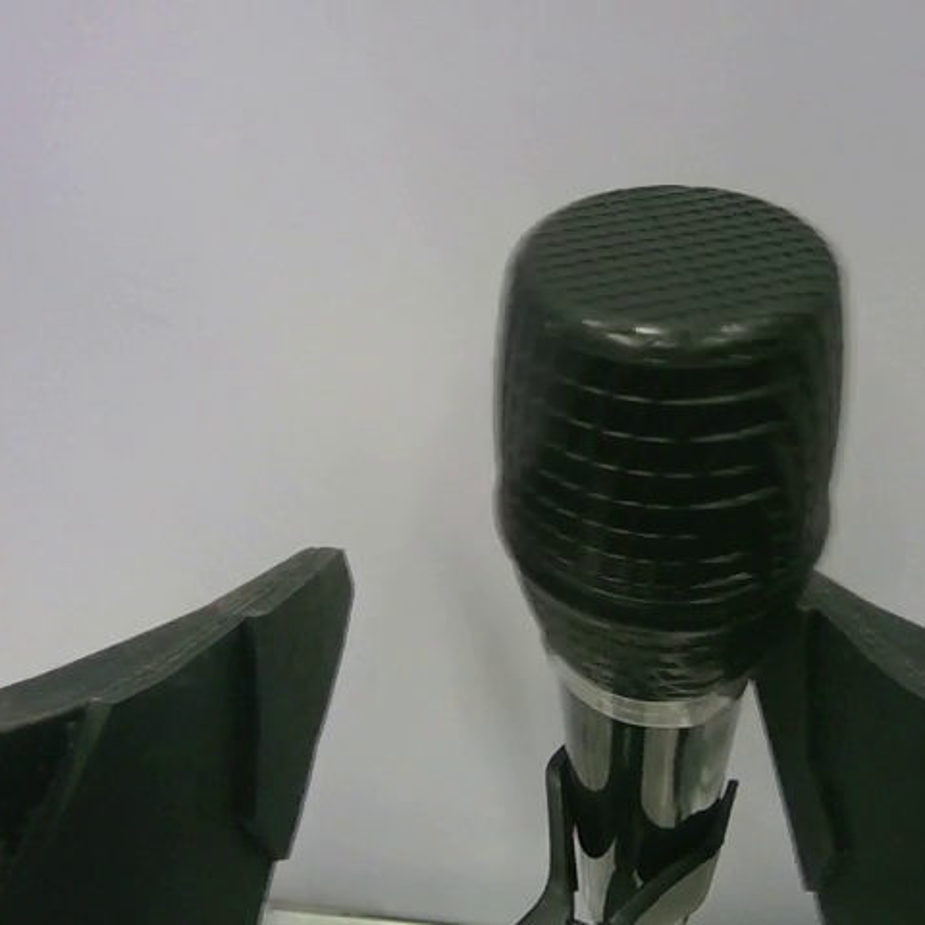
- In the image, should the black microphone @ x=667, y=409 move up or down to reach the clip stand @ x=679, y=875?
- down
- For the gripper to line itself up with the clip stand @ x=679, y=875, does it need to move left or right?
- right
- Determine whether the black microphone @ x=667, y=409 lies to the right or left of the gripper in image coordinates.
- right
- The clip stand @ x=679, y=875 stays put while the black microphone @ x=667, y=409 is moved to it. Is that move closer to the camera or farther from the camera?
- farther
